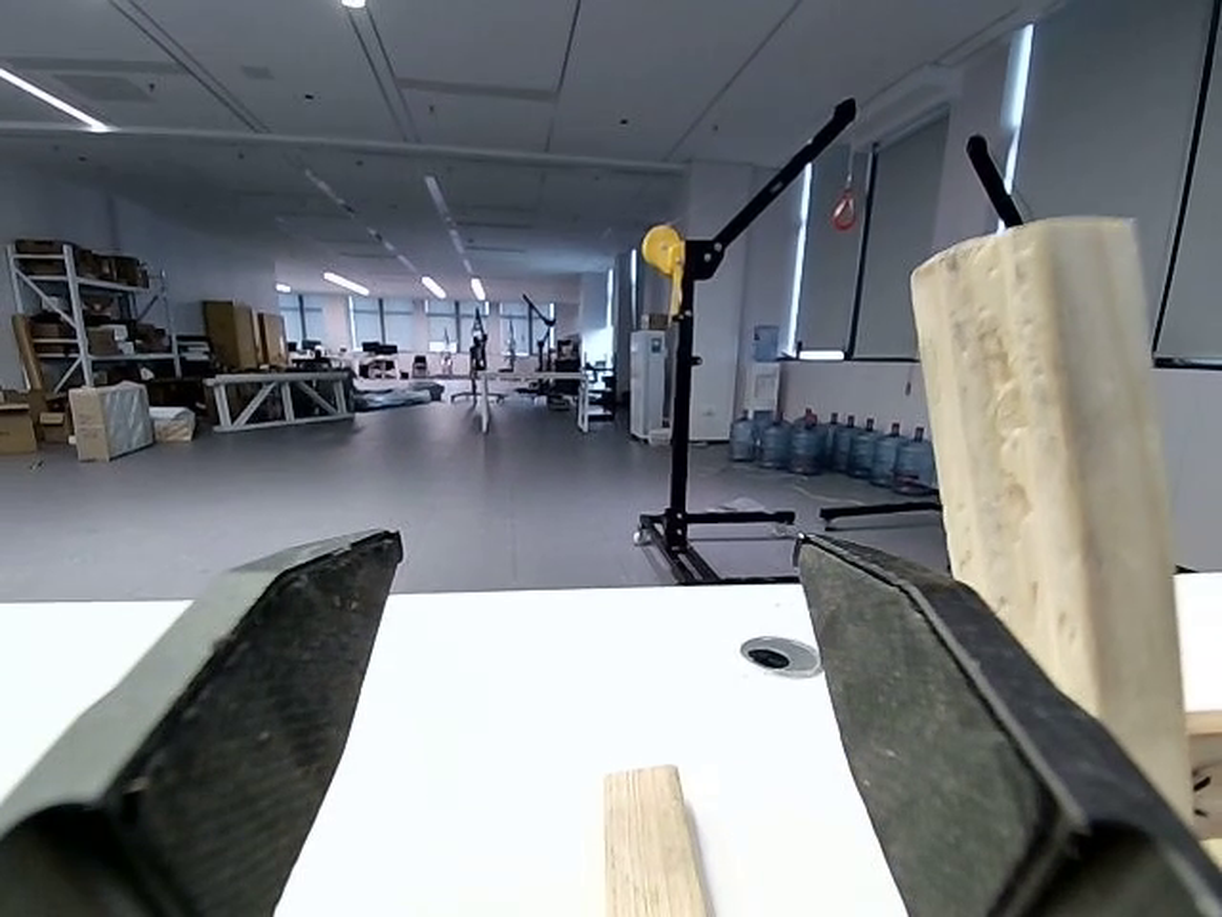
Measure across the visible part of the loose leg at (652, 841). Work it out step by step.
True span ≈ 3.7 cm
Opposite edges: (604, 843), (695, 840)
Span in the image = sqrt((695 - 604)^2 + (843 - 840)^2) = 91 px
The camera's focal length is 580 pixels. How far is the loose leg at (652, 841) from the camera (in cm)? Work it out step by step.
Distance = focal length * true span / span in the image = 580 * 3.7 / 91 = 23.6 cm
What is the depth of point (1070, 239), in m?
0.103
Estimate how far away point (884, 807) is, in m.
0.070
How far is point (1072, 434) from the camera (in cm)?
10.6
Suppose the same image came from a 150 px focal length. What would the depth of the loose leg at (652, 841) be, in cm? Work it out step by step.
Distance = focal length * true span / span in the image = 150 * 3.7 / 91 = 6.1 cm
